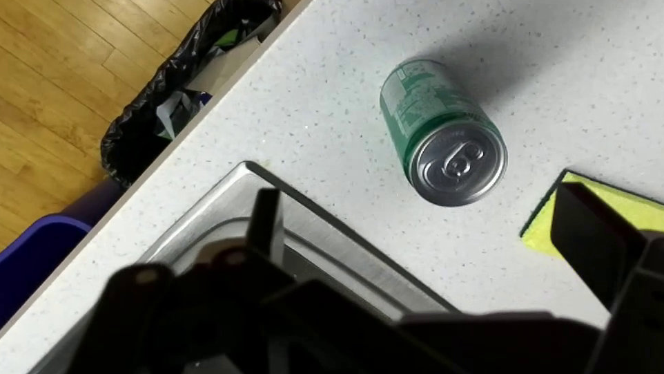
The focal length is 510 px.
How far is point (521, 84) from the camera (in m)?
0.370
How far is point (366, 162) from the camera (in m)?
0.394
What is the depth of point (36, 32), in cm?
125.0
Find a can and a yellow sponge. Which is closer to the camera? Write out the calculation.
Can: pixel (448, 144), depth ≈ 27.1 cm
Yellow sponge: pixel (645, 213), depth ≈ 41.3 cm
Comparison: 27.1 < 41.3
Closer: can
